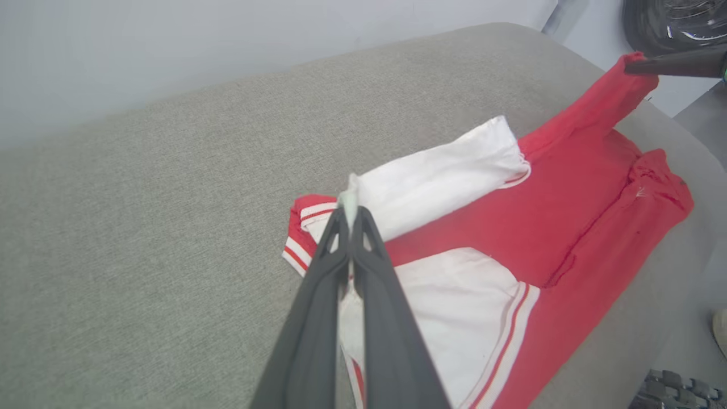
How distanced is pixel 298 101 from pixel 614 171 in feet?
1.268

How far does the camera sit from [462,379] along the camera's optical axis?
184 millimetres

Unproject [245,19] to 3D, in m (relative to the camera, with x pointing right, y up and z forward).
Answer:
(-0.197, 0.295, 0.457)

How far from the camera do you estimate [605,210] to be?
0.939 ft

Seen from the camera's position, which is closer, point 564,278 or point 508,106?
point 564,278

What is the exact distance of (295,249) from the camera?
21.5 centimetres

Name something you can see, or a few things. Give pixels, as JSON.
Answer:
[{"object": "dark wheel", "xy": [676, 23]}]

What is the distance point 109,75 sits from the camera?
0.407 m

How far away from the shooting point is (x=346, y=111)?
1.076 ft

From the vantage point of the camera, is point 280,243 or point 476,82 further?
point 476,82

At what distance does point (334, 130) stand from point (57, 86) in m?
0.434

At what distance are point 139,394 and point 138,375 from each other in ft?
0.037

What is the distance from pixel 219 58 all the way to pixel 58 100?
0.245 metres

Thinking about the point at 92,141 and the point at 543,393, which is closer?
the point at 543,393

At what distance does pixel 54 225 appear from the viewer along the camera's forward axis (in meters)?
0.216

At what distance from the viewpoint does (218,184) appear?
25.1 cm

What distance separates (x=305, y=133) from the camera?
0.984 feet

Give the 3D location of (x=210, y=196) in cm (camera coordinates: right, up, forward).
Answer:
(-13.5, -0.1, 24.4)
